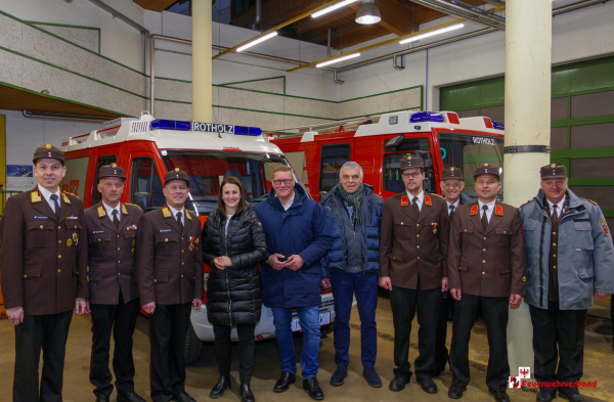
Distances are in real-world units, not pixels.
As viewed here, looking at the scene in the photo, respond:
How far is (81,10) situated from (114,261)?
355 inches

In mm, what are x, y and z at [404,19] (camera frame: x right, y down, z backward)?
(2847, -5276, -13070)

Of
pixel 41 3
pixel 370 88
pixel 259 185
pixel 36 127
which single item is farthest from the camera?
pixel 370 88

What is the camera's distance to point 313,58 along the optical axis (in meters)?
16.2

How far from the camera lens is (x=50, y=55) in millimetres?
8891

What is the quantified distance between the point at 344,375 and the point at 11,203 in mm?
2894

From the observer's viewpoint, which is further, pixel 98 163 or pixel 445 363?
pixel 98 163

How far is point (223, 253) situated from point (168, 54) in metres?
11.1

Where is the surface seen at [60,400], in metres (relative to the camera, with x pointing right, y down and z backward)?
(-1.72, 1.40, -3.14)

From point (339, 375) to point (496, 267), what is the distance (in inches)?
63.8

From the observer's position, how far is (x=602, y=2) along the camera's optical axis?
965 centimetres

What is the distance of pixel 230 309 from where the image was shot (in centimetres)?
347

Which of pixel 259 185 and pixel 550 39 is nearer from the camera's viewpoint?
pixel 550 39

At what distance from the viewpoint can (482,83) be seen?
40.4 feet

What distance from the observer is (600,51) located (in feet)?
32.0

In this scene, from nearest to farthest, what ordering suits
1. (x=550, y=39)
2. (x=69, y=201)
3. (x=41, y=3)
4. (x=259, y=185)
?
(x=69, y=201) < (x=550, y=39) < (x=259, y=185) < (x=41, y=3)

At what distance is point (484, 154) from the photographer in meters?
6.80

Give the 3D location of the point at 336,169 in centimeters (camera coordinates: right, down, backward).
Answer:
(51, -55, -784)

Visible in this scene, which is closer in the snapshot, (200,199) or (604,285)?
(604,285)

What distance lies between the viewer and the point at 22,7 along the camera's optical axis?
8.44 m

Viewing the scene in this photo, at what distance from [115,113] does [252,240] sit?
8.91 meters

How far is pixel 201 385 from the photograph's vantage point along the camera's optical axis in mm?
3902

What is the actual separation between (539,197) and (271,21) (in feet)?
41.8
